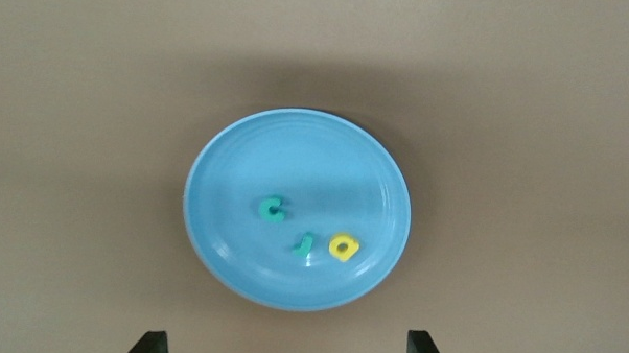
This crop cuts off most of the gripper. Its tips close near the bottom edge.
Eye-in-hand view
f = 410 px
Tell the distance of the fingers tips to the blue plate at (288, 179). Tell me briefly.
That's about 21.2 centimeters.

